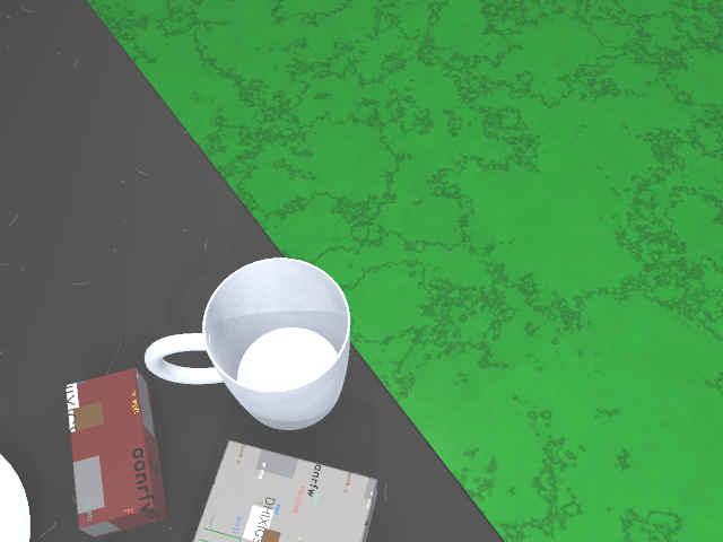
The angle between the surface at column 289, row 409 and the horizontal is 87°.
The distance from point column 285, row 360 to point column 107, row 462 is 4.8 inches.
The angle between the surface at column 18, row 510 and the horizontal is 33°.
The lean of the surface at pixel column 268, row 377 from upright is 90°.
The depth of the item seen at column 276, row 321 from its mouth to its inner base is 3.2 inches.
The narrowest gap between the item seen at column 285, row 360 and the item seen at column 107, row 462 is 0.5 inches.
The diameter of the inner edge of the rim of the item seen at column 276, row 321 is 3.1 inches.
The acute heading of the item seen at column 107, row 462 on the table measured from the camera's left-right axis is 74°.
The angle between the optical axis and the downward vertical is 29°.
